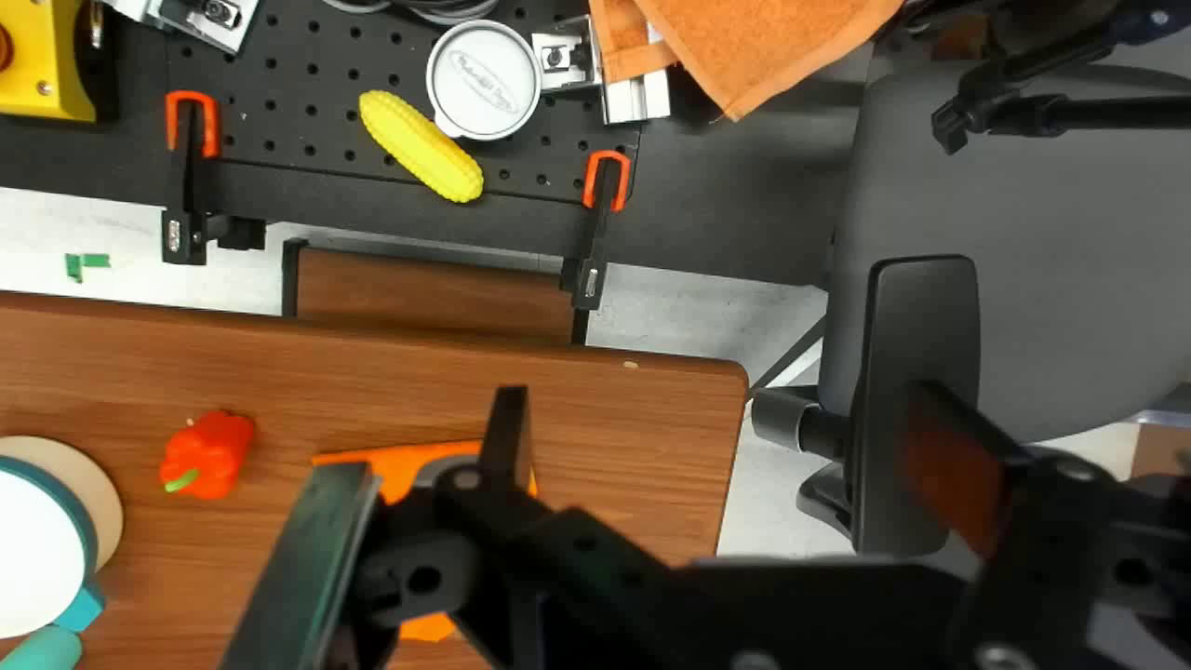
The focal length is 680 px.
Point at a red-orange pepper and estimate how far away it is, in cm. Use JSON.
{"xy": [208, 445], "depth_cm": 43.6}
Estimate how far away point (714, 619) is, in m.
0.074
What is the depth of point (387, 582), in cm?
10.8
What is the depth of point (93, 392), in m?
0.467
